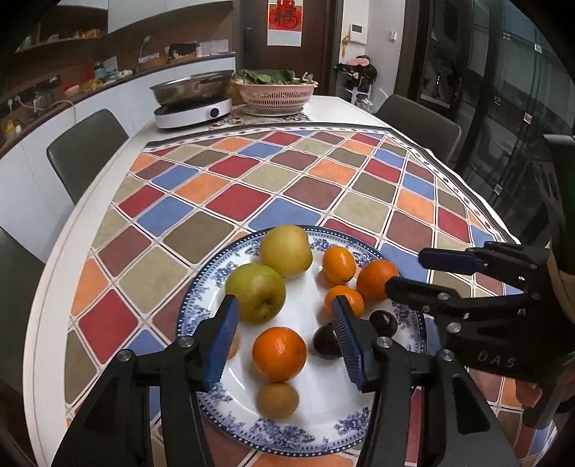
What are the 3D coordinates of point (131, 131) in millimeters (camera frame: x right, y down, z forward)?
(-1221, -897, 1270)

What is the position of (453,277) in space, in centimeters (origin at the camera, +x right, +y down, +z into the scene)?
(21.1, 4.2, 21.6)

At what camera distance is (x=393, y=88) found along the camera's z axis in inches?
52.41

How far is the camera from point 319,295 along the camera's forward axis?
0.651 ft

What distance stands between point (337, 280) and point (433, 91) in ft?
9.305

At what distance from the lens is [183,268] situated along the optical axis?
21.7cm

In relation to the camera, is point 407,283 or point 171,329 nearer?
point 407,283

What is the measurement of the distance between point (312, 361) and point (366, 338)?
0.094m

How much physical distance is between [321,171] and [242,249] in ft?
0.692

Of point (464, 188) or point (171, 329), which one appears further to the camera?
point (464, 188)

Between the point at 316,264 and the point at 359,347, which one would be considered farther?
the point at 316,264

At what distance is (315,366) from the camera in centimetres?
15.5

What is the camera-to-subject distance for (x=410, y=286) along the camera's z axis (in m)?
0.123

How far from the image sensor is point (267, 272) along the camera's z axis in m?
0.163

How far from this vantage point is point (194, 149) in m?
0.415

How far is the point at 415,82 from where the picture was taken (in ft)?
3.914

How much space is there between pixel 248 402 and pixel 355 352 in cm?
10.7
